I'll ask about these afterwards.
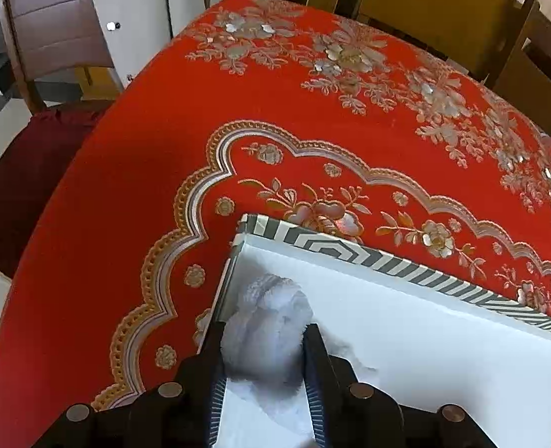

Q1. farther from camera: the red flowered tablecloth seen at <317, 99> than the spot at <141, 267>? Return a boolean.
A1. true

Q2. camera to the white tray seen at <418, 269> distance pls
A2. 14.3 cm

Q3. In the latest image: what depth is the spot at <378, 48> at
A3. 29.6 cm

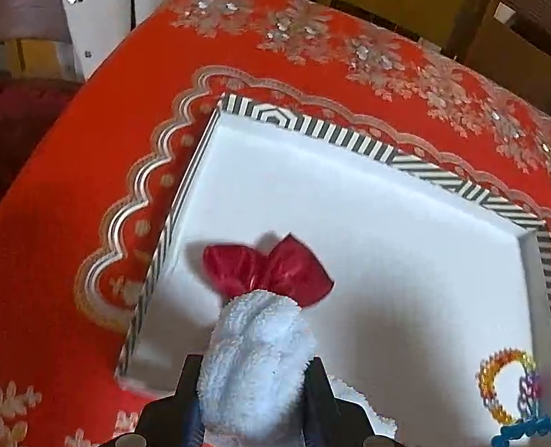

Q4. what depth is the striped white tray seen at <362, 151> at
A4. 33.2 cm

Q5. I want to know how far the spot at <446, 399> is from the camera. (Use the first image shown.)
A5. 14.3 cm

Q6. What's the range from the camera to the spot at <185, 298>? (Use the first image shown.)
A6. 15.1 cm

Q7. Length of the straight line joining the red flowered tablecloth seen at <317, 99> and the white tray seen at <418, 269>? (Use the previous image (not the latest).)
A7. 15.6 cm

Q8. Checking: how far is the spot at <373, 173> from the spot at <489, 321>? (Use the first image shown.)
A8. 13.3 cm

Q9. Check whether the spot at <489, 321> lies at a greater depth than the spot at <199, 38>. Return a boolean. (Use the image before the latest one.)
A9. false

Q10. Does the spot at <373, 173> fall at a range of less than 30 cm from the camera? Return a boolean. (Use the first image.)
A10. true

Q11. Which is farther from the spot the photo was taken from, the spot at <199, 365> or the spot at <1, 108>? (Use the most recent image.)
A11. the spot at <1, 108>

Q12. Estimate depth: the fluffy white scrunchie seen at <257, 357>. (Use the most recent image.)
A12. 10.0 cm

